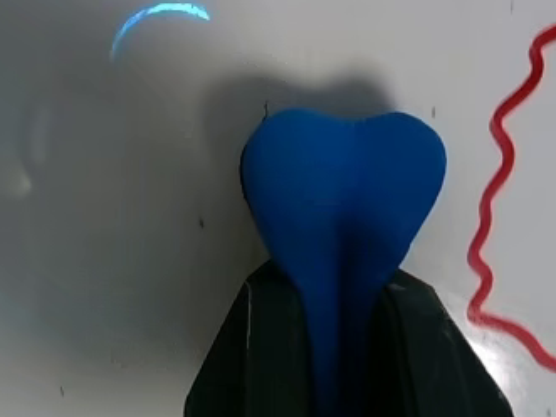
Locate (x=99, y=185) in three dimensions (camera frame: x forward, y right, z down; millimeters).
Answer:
(121, -32, -4)

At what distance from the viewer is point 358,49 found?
12.3 centimetres

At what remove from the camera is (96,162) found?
0.120 m

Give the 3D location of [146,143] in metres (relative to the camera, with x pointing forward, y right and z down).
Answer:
(0.121, -0.024, -0.012)

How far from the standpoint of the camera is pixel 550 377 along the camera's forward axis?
0.455ft

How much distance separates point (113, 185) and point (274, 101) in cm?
3.3

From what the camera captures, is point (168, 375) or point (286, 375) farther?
point (168, 375)

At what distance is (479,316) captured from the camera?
135mm

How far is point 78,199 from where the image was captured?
0.396ft

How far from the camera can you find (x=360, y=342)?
0.353 ft

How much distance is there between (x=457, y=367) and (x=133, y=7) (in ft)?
0.263

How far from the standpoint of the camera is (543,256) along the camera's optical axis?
0.134m

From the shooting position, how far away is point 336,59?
0.402 feet

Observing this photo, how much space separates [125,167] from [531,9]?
0.081 meters

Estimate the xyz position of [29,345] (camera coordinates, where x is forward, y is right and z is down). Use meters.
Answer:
(0.124, -0.047, 0.026)

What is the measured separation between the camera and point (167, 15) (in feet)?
0.385

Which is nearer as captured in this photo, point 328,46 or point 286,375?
point 286,375

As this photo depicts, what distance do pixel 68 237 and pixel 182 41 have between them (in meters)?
0.041

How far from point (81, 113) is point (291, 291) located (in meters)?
0.050

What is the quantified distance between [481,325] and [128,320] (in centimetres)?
7.1

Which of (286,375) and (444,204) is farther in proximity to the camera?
(444,204)
